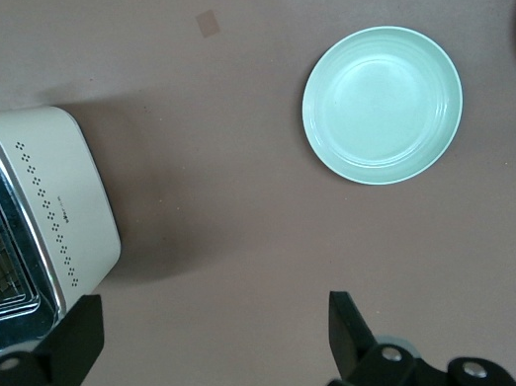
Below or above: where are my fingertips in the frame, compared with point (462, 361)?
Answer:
Above.
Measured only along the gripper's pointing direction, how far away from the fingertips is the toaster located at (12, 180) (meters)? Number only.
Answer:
0.205
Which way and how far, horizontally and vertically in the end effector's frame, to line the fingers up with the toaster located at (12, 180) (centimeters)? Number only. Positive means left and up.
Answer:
[21.2, 2.2]
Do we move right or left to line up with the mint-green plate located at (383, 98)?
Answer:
right
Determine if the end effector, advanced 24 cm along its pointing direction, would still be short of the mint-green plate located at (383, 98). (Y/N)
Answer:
Y.
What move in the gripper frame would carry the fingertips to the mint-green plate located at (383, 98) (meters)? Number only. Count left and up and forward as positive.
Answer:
[-0.192, 0.109, 0.343]
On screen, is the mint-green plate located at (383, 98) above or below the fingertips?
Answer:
Above.
